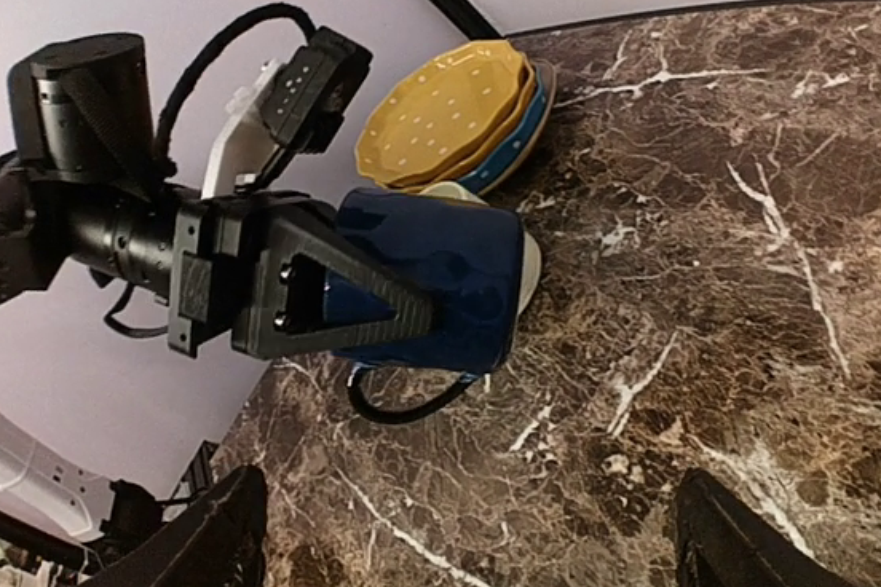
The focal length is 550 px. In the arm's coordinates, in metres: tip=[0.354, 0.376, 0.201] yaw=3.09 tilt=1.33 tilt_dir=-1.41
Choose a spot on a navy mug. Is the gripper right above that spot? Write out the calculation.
Navy mug: pixel (457, 249)
Spot straight below the gripper: (744, 570)
Offset right in the image ≈ -0.049 m
Offset up in the image ≈ 0.131 m
Image right, in the arm's axes = (cos(yaw), sin(yaw)) = (cos(3.09), sin(3.09)) = (-0.999, 0.052)
Image up, in the arm's axes = (-sin(yaw), cos(yaw)) = (-0.052, -0.999)
Move = offset right × image right + offset up × image up = -0.049 × (-0.999, 0.052) + 0.131 × (-0.052, -0.999) = (0.042, -0.133) m
New position = tip + move = (0.354, 0.376) + (0.042, -0.133) = (0.396, 0.243) m
Length of the move = √(0.042² + (-0.133)²) = 0.139 m
Lined up (within 0.02 m)? 0.139 ≥ 0.02, so no
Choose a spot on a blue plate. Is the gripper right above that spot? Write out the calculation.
Blue plate: pixel (503, 157)
Spot straight below the gripper: (744, 570)
Offset right in the image ≈ -0.094 m
Offset up in the image ≈ 0.346 m
Image right, in the arm's axes = (cos(yaw), sin(yaw)) = (cos(3.09), sin(3.09)) = (-0.999, 0.052)
Image up, in the arm's axes = (-sin(yaw), cos(yaw)) = (-0.052, -0.999)
Move = offset right × image right + offset up × image up = -0.094 × (-0.999, 0.052) + 0.346 × (-0.052, -0.999) = (0.076, -0.351) m
New position = tip + move = (0.354, 0.376) + (0.076, -0.351) = (0.430, 0.025) m
Length of the move = √(0.076² + (-0.351)²) = 0.359 m
Lined up (within 0.02 m)? 0.359 ≥ 0.02, so no
